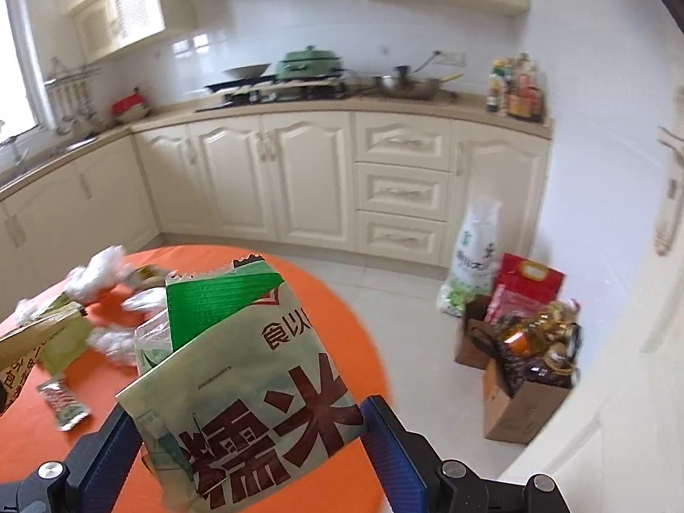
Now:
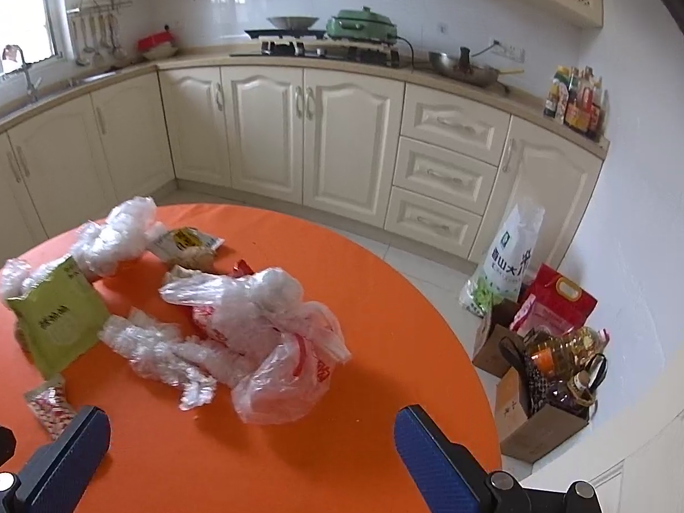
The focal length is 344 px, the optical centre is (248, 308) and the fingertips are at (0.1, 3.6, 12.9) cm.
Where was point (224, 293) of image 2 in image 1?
[161, 297]
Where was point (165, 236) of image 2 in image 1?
[134, 273]
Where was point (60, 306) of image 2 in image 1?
[60, 327]
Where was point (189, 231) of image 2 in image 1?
[151, 267]
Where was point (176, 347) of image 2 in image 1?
[137, 340]
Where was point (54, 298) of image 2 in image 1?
[55, 321]
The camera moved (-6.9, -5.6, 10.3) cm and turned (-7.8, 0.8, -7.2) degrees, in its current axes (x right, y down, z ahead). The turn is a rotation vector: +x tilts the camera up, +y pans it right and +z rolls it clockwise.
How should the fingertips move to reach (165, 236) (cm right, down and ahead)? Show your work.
In image 1: (134, 273)
Lens distortion: too large to triangulate
Depth ≈ 34.5 cm
Right of the camera ≈ -8.6 cm
Down from the camera ≈ -7.5 cm
Offset = (right, down, depth) - fingertips = (-8.6, -7.5, 34.5) - (0.1, 3.6, 12.9) = (-8.7, -11.1, 21.6) cm
Between the fingers? no
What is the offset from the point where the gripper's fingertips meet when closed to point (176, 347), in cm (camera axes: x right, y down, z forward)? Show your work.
In image 1: (137, 340)
Lens distortion: small
Corrected for the turn = (137, 340) rotated by (7.8, -0.8, 7.2) degrees = (132, 279)
Disparity in y = 279 - 347 = -68 px
Pixels from centre = 279 - 308 = -29 px
Depth = (focal length * move down - pixels from centre * move ahead) / disparity = (344 * (-5.6) - (-29) * 10.3) / (-68) = (-1926.4 - (-298.7)) / (-68) = -1627.7 / (-68) = 23.9 cm
Right of the camera ≈ -5.2 cm
Down from the camera ≈ 2.8 cm
Offset = (right, down, depth) - fingertips = (-5.2, 2.8, 23.9) - (0.1, 3.6, 12.9) = (-5.3, -0.8, 11.0) cm
Between the fingers? no
